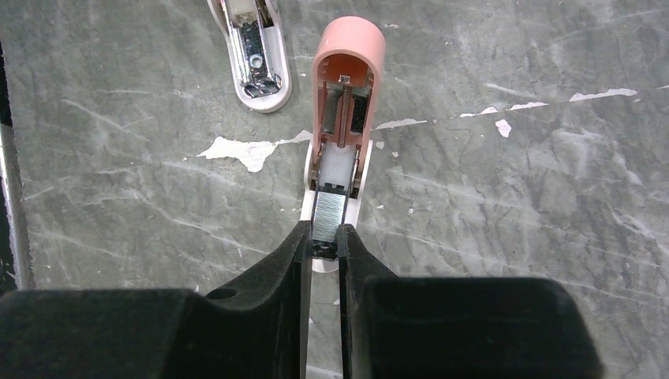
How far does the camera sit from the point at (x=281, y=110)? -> 173 mm
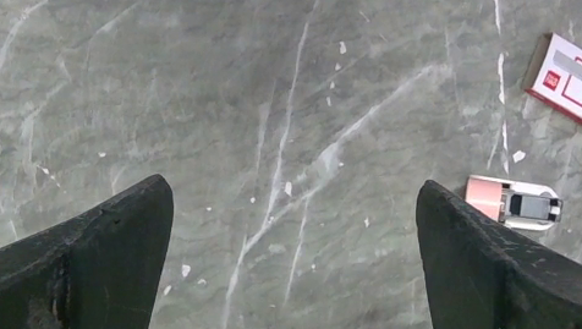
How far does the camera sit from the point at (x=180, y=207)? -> 275 mm
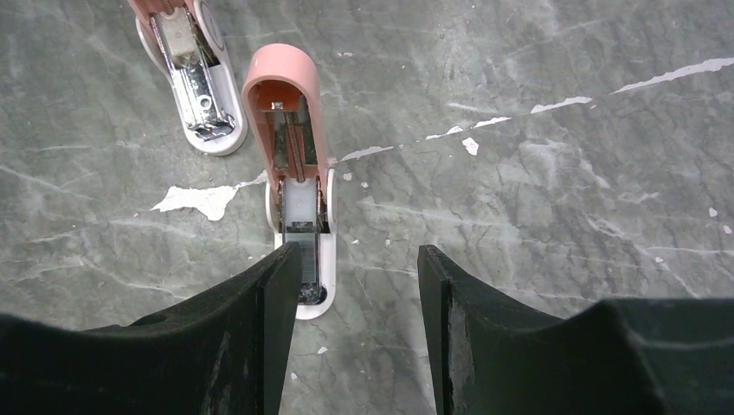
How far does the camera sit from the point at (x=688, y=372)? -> 30 mm
